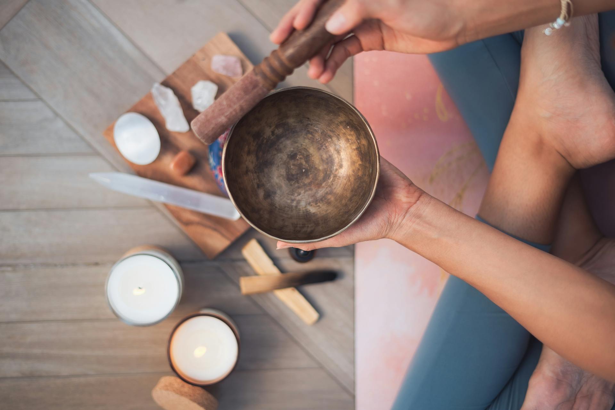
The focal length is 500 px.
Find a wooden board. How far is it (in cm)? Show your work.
Location: (187, 141)
Opposite edges: (189, 58), (209, 257)
Span in the image = sqrt((209 - 189)^2 + (257 - 58)^2) = 200 px
Actual span: about 21.5 cm
Distance = focal length * actual span / span in the image = 500 * 21.5 / 200 = 53.8 cm
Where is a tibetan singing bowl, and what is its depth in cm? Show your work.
Location: (300, 164)
Opposite edges: (229, 195), (372, 134)
Span in the image = sqrt((372 - 229)^2 + (195 - 134)^2) = 155 px
Actual span: about 13.9 cm
Distance = focal length * actual span / span in the image = 500 * 13.9 / 155 = 44.8 cm
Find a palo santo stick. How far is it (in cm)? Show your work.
Location: (281, 281)
Opposite edges: (239, 287), (335, 274)
Span in the image = sqrt((335 - 239)^2 + (287 - 274)^2) = 97 px
Actual span: about 10.7 cm
Distance = focal length * actual span / span in the image = 500 * 10.7 / 97 = 55.2 cm
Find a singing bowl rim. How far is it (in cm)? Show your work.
Location: (371, 193)
Opposite edges: (230, 199), (374, 140)
Span in the image = sqrt((374 - 230)^2 + (199 - 140)^2) = 156 px
Actual span: about 12.7 cm
Distance = focal length * actual span / span in the image = 500 * 12.7 / 156 = 40.7 cm
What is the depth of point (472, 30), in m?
0.43
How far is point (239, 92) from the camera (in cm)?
39.4
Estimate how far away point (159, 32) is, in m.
0.57
